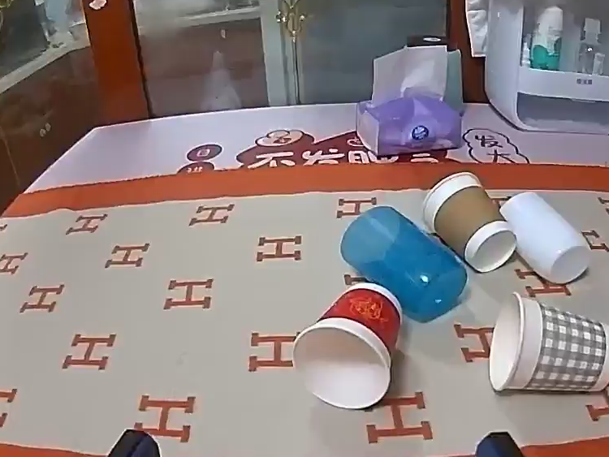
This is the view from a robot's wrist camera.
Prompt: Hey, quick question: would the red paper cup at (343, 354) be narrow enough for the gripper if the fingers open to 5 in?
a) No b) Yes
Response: b

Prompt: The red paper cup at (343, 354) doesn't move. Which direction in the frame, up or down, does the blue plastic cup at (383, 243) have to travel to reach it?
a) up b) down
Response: b

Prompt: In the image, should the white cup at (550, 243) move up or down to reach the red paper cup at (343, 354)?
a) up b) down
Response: b

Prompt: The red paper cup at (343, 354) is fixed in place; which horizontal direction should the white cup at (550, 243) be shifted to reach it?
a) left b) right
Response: a

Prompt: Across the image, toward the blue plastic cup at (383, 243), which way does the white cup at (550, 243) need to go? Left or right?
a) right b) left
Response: b

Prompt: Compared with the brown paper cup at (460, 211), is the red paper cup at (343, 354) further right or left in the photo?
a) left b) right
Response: a

